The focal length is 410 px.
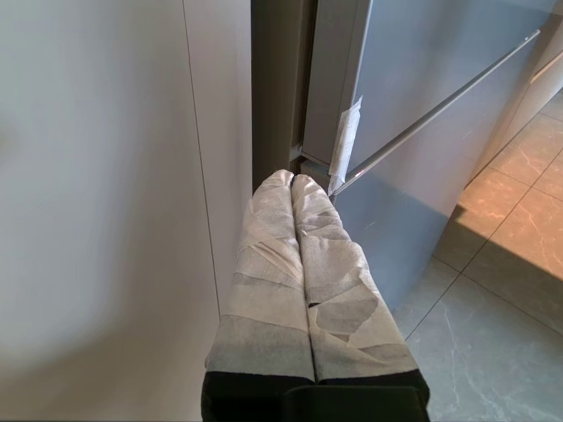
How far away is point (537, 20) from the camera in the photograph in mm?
727

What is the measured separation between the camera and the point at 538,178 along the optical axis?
170.2 centimetres

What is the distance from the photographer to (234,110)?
372mm

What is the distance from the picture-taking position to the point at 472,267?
1391 millimetres

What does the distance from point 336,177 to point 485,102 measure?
474mm

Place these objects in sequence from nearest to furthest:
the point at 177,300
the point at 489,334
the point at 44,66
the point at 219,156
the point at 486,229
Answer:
1. the point at 44,66
2. the point at 219,156
3. the point at 177,300
4. the point at 489,334
5. the point at 486,229

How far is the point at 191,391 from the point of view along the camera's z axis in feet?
2.13

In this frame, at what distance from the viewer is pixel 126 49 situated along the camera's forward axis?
25.9 centimetres

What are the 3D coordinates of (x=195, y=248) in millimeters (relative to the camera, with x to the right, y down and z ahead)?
(-94, 40, 441)

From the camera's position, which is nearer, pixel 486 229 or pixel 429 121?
pixel 429 121

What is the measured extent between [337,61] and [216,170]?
5.87 inches

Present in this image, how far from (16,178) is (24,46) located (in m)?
0.08

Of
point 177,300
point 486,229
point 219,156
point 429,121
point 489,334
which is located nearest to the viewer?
point 219,156

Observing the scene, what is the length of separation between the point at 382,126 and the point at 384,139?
2.7 cm

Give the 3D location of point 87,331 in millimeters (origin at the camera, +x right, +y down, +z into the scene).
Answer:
(-183, 114, 375)

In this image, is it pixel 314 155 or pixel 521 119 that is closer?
pixel 314 155

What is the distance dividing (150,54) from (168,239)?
7.19 inches

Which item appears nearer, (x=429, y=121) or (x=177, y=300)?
(x=177, y=300)

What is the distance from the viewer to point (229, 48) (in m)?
0.33

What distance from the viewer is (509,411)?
1089 millimetres

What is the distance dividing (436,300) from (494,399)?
0.30 meters

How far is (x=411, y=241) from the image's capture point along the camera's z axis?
879 millimetres

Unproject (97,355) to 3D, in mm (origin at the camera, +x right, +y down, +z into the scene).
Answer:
(-188, 147, 406)
